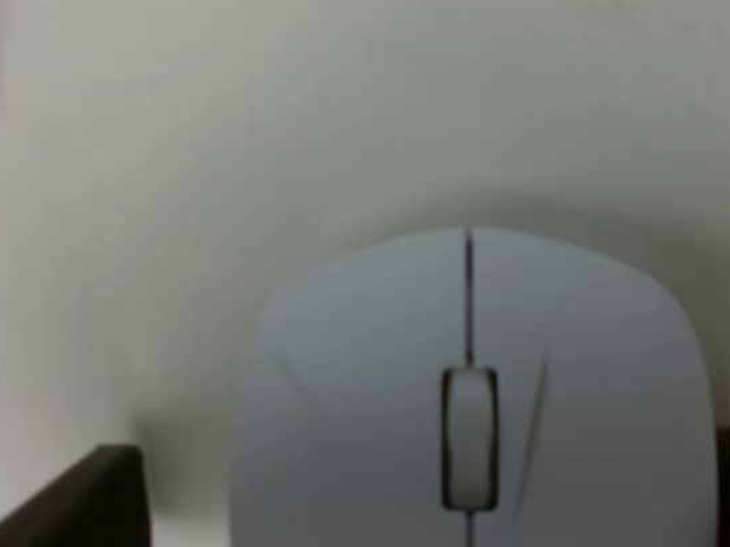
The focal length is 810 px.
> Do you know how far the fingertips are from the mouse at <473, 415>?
1.0 in
